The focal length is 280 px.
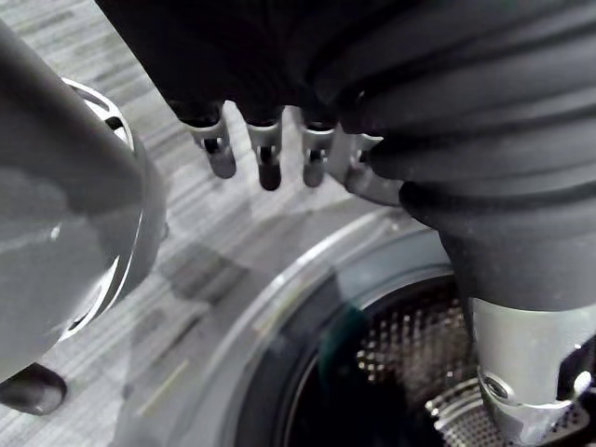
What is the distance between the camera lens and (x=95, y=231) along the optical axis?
0.487ft

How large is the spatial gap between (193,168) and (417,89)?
0.62 m

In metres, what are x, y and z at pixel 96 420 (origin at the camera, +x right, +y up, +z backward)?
(-0.379, -0.340, -0.504)

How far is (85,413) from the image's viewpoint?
501mm

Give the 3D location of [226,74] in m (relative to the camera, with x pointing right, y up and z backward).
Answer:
(-0.023, 0.046, -0.082)

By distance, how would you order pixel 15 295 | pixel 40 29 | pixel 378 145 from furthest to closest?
pixel 40 29, pixel 15 295, pixel 378 145

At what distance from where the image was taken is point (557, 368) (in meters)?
0.07

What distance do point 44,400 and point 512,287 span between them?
0.64 m

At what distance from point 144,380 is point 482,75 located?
0.66 m

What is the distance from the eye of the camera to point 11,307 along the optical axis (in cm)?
12.0

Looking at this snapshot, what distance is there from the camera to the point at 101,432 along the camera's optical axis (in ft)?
1.66

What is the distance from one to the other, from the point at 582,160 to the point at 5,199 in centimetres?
17.5

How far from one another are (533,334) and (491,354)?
16mm

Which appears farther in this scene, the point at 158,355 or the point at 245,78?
the point at 158,355

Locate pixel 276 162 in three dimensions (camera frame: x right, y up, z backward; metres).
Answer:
(-0.021, 0.048, -0.194)

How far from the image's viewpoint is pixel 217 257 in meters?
0.61

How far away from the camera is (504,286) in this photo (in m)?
0.07

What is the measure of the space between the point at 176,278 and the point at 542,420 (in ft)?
1.92

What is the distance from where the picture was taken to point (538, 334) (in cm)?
6.6

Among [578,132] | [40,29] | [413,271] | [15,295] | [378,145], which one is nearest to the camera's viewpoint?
[578,132]

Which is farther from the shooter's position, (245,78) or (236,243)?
(236,243)

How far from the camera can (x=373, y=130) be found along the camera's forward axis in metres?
0.07
